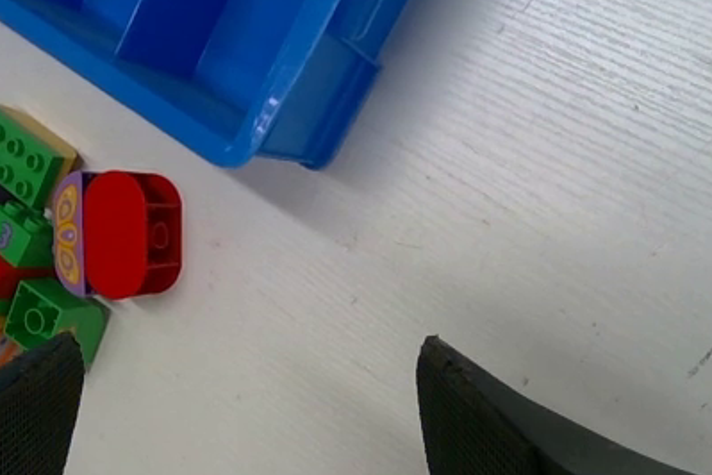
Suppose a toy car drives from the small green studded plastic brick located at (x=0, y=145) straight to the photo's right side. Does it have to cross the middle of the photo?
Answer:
yes
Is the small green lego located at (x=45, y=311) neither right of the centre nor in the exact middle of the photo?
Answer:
yes
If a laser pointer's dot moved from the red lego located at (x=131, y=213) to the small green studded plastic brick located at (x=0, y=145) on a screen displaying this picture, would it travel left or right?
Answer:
left
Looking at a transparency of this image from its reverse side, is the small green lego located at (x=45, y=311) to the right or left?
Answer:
right
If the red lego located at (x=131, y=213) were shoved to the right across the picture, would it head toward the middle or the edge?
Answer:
the middle
